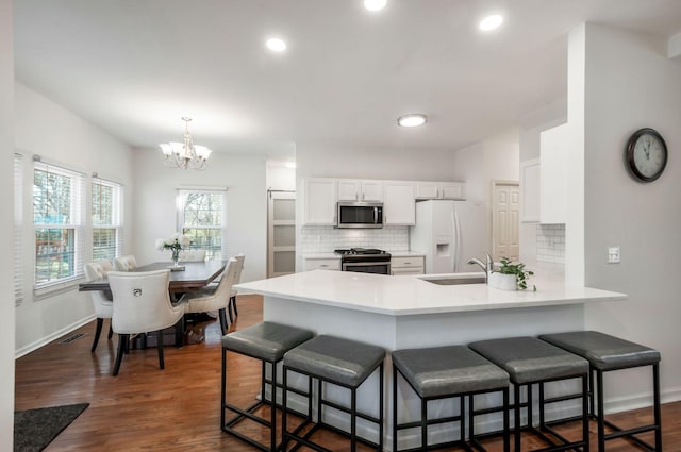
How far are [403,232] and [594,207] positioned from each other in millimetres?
3265

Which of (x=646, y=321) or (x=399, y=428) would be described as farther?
(x=646, y=321)

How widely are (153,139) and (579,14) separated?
531 cm

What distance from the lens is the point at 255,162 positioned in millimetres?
5574

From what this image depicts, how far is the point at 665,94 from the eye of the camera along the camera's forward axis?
7.09ft

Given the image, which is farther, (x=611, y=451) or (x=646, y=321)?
(x=646, y=321)

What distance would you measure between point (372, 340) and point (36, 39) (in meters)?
3.23

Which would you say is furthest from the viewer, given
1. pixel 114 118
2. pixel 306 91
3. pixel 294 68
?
pixel 114 118

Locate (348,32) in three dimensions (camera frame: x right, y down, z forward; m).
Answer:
(0.06, -1.36, 2.05)

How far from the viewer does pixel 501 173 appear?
15.8ft

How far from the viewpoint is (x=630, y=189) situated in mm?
2090

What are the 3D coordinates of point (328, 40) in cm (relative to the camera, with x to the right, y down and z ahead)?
(-9, -136, 214)

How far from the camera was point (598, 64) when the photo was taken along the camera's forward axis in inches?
80.2

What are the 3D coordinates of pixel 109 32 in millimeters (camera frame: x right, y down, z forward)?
(-1627, -1361, 2045)

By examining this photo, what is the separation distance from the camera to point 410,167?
17.3 ft

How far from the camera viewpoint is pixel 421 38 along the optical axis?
212 cm

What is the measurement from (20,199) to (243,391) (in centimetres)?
293

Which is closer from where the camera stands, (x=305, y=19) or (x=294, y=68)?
(x=305, y=19)

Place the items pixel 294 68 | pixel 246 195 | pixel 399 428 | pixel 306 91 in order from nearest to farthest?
pixel 399 428 → pixel 294 68 → pixel 306 91 → pixel 246 195

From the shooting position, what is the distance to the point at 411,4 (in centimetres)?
179

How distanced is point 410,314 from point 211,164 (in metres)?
5.01

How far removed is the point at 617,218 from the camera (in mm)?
2064

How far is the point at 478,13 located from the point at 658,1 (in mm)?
1098
